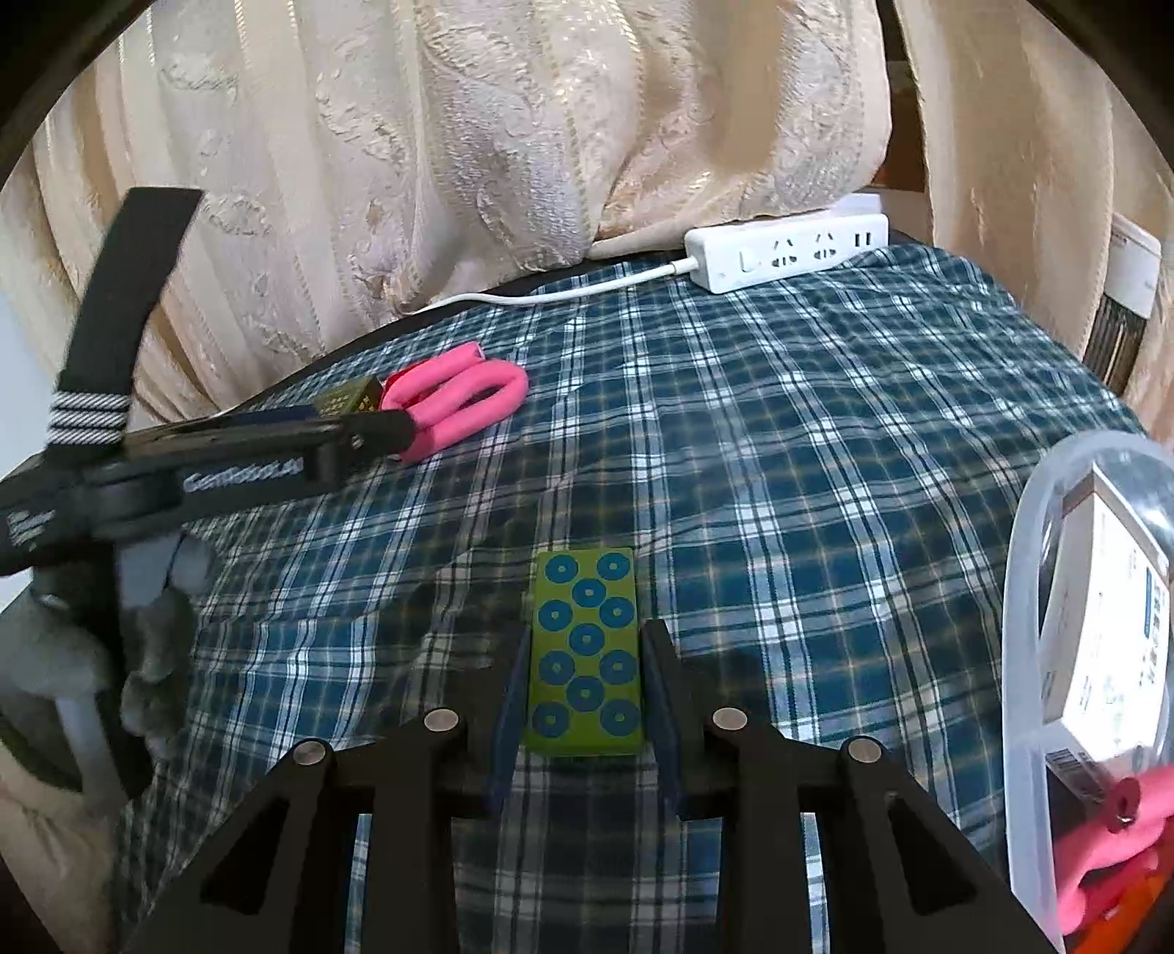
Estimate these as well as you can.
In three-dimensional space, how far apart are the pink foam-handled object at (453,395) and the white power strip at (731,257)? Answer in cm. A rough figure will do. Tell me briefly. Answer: About 21 centimeters, straight-line.
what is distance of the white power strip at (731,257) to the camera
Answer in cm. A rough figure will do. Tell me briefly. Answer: That's 26 centimeters.
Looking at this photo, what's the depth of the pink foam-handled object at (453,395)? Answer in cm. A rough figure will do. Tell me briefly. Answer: It's about 22 centimeters away.
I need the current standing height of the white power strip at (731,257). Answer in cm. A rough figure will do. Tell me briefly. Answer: I'd say 4 centimeters.
